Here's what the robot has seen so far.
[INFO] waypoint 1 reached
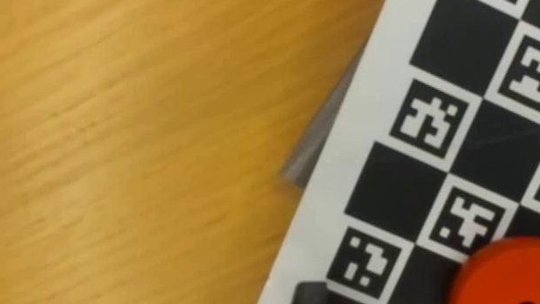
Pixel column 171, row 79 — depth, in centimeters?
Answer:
18.8 cm
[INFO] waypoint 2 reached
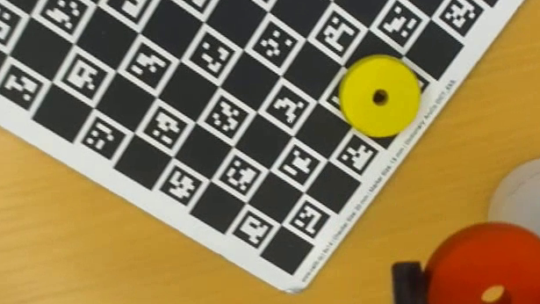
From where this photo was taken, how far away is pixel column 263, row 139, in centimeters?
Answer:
30.9 cm
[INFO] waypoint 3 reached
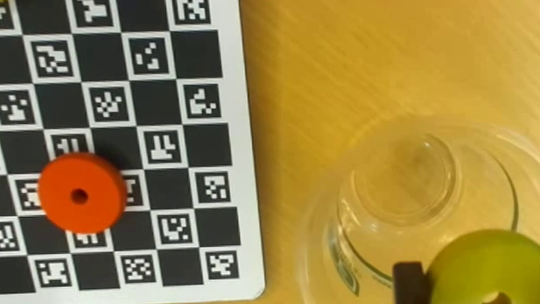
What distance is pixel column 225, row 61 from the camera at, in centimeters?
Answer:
28.9 cm
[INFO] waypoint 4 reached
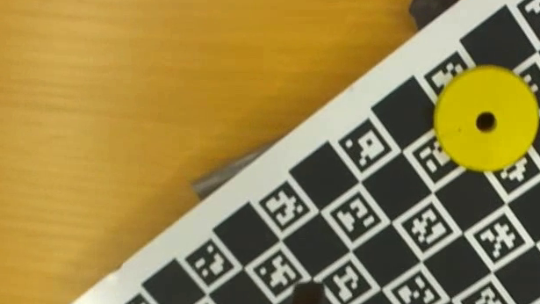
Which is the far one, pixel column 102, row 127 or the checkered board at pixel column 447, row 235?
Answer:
pixel column 102, row 127
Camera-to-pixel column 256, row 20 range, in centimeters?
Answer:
26.8 cm
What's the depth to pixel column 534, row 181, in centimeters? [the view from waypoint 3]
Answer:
30.3 cm
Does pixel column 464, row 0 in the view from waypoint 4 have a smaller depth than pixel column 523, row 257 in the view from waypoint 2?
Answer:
no
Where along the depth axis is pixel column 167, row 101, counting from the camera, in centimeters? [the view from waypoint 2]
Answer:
30.7 cm
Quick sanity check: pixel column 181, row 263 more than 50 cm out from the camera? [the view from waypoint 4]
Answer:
no
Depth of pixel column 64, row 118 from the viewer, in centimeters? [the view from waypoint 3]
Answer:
30.3 cm
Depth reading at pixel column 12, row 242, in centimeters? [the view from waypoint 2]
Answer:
34.7 cm
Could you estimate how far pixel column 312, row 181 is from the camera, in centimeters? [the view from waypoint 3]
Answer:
31.4 cm
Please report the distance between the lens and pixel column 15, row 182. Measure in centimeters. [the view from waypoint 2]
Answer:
33.9 cm
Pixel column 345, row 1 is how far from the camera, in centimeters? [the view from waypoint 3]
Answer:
29.5 cm
